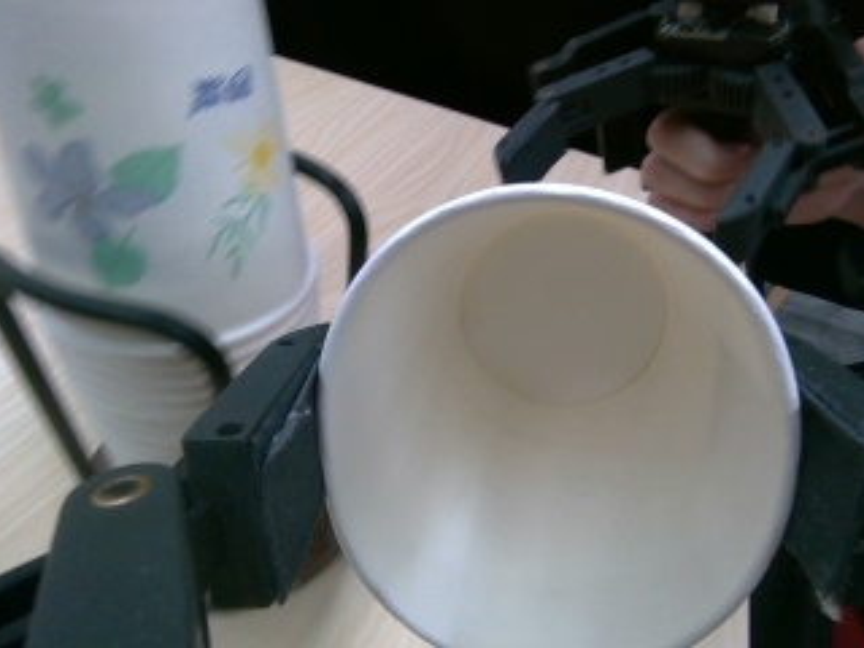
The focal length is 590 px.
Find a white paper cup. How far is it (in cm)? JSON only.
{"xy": [560, 441], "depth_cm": 12.4}
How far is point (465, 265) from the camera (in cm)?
12.0
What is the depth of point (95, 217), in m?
0.119
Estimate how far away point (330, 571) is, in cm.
21.9
